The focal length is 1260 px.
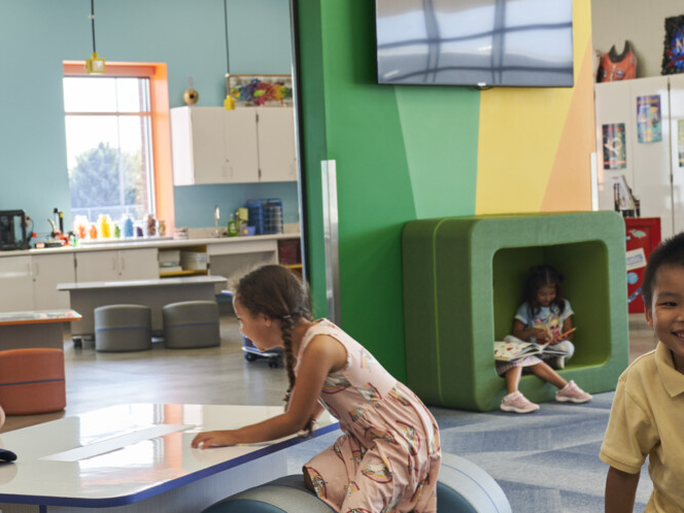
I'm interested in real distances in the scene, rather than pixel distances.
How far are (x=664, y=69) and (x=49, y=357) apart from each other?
7.19 m

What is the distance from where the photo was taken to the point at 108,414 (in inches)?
143

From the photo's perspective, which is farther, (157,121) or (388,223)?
(157,121)

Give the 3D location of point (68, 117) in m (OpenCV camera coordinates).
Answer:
(-2.70, -1.37, 12.41)

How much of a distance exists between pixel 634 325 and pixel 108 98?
5.77m

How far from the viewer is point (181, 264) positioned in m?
11.9

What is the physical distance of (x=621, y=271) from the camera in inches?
269

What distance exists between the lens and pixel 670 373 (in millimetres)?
2295

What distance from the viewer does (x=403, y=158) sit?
6.78 m

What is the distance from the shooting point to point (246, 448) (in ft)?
9.79

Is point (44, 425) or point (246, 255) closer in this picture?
point (44, 425)

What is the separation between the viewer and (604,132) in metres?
11.9

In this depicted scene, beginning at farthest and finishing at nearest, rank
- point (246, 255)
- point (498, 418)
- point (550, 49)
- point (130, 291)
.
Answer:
point (246, 255) > point (130, 291) > point (550, 49) > point (498, 418)

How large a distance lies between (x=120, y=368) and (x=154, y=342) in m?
1.54

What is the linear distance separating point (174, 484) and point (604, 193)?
9.27 metres

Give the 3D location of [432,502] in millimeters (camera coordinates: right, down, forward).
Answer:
(223, 609, 3102)

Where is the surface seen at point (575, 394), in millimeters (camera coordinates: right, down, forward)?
(1215, 717, 6535)

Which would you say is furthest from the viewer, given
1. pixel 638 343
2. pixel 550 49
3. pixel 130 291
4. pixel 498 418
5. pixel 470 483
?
pixel 130 291

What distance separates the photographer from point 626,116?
11.6m

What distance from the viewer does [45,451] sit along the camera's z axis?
3.06 meters

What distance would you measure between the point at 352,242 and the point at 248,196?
6.69m

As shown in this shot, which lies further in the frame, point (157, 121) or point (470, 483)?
point (157, 121)

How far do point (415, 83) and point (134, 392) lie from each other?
2433 millimetres
